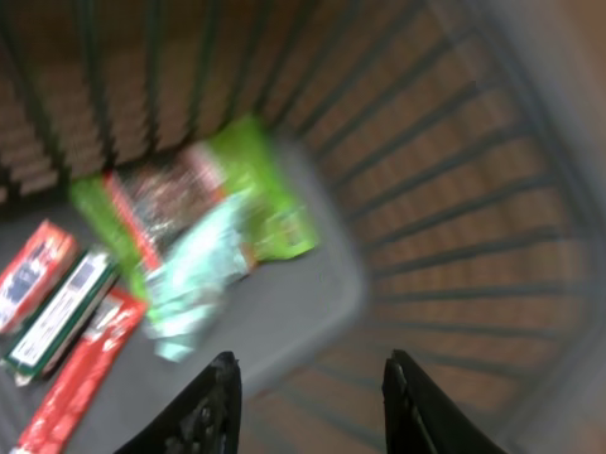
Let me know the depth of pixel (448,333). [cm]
Estimated at 30.3 cm.

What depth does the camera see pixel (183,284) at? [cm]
Looks like 33.9 cm.

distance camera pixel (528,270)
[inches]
Its depth is about 10.5 in.

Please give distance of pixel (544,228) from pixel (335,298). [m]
Straight line: 0.204 m.

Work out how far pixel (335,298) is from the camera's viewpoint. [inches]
Roughly 15.9 in from the viewpoint.

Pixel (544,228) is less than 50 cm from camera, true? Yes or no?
Yes

